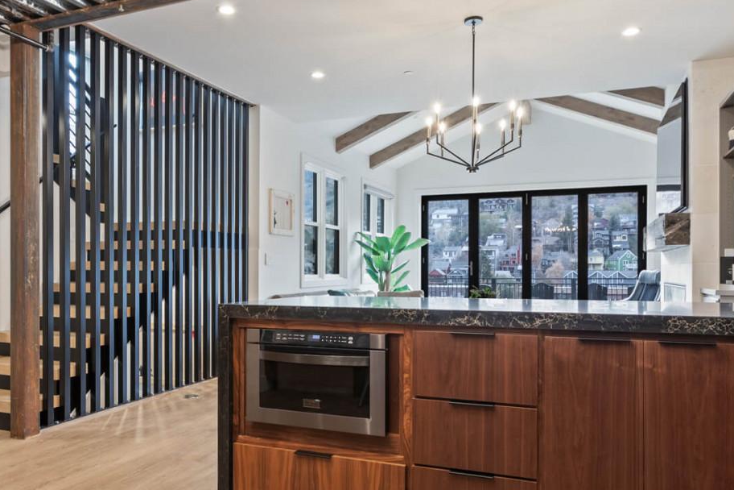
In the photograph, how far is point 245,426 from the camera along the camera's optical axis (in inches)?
92.5

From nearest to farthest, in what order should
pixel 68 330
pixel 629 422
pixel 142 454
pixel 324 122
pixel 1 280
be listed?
pixel 629 422
pixel 142 454
pixel 68 330
pixel 1 280
pixel 324 122

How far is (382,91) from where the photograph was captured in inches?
211

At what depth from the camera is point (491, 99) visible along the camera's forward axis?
18.6ft

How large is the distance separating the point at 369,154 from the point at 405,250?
147 centimetres

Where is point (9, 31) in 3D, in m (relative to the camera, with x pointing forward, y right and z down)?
(3.57, -2.07, -1.23)

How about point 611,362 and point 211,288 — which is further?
point 211,288

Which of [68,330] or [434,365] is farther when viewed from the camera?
[68,330]

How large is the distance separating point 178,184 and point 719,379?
159 inches

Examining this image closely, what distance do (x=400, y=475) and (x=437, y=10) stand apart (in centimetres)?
263

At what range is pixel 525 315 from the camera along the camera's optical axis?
195 cm

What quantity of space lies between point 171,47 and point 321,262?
3631mm

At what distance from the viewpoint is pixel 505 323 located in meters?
1.98

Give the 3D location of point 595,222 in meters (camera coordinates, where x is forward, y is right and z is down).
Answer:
(9.03, 3.17, -0.30)

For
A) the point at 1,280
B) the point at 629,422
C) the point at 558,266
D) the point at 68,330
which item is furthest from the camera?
the point at 558,266

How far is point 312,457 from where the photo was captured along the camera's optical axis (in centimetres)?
223

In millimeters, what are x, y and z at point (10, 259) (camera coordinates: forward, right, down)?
(4219, -2457, 104)

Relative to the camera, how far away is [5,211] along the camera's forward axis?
4537 mm

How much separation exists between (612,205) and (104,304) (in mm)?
7050

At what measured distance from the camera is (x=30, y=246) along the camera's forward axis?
11.8 ft

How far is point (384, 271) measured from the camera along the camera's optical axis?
8166mm

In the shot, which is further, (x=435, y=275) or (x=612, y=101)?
(x=435, y=275)

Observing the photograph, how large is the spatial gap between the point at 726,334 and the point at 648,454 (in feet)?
1.31
